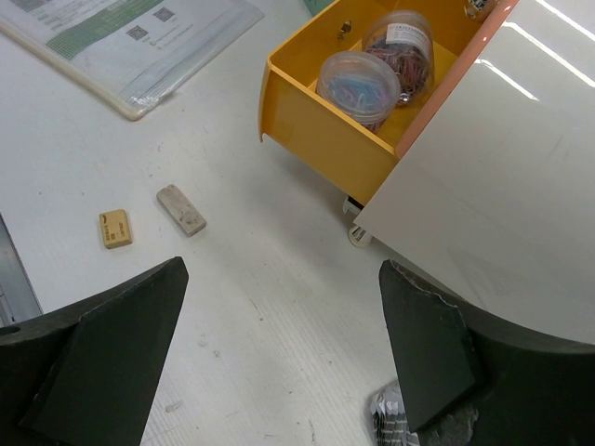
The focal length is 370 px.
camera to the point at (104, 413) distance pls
Approximately 89 mm.
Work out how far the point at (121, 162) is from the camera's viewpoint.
Approximately 372 mm.
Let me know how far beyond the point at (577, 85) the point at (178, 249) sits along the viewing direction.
Approximately 171 mm.
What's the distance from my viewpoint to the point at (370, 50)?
Approximately 289 mm.
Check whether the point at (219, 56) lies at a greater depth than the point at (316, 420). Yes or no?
Yes.
